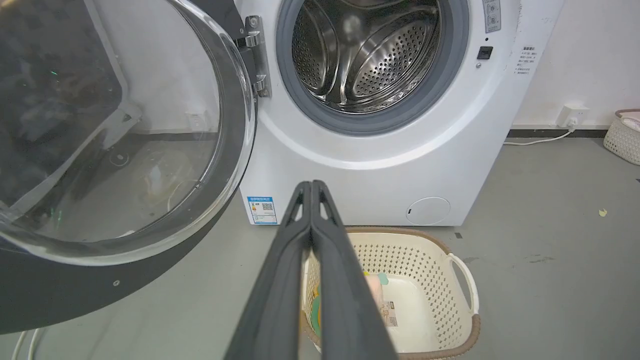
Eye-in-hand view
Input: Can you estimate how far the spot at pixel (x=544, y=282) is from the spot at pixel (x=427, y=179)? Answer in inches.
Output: 15.5 inches
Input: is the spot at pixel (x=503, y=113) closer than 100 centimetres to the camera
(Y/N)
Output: Y
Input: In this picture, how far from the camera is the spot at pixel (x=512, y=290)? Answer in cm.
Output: 56.7 centimetres
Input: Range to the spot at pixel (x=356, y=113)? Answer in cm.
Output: 52.9 centimetres
